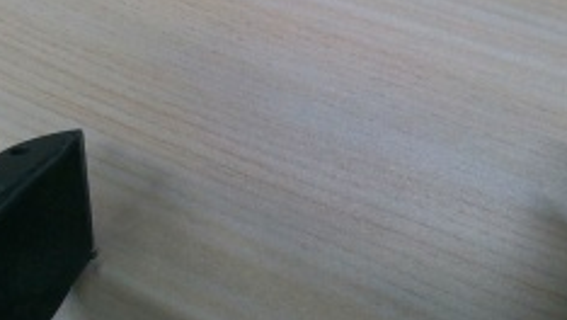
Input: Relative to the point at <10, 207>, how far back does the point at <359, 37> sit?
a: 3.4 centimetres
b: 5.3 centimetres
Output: b
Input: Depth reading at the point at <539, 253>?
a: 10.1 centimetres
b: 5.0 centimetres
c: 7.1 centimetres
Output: a
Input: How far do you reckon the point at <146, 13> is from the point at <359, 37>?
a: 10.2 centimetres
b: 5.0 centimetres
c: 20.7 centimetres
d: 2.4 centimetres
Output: b
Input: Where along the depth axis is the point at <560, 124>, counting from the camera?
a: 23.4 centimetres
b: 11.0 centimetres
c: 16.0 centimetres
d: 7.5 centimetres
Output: b
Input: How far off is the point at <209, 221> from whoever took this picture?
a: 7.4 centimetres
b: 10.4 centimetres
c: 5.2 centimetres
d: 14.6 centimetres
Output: b
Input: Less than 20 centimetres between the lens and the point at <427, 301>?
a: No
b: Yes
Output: b
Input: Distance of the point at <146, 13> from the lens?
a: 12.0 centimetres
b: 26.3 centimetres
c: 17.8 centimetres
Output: a
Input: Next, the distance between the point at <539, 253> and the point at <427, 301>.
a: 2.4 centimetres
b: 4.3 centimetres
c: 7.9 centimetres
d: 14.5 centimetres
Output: a
